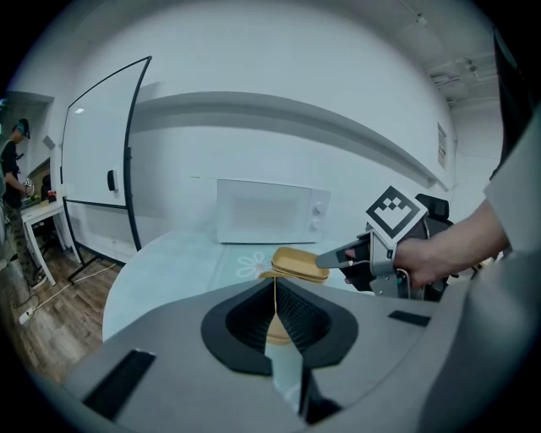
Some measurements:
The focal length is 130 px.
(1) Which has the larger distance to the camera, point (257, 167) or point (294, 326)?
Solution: point (257, 167)
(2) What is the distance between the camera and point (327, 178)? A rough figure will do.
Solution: 849 mm
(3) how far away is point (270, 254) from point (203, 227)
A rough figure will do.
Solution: 382 mm
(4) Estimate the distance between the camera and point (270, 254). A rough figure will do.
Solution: 472 mm
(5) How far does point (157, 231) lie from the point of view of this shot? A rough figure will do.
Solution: 830 mm
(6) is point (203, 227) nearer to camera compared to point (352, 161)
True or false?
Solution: true
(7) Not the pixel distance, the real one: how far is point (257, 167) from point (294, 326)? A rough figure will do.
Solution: 819 mm
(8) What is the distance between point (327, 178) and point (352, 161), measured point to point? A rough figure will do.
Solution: 250 mm
